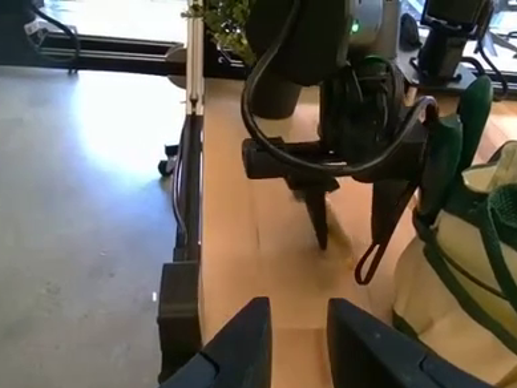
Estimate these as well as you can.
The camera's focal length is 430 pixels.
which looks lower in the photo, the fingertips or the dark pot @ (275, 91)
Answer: the fingertips
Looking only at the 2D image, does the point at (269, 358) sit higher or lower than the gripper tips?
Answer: lower
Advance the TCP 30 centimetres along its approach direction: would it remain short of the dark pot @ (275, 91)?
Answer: yes
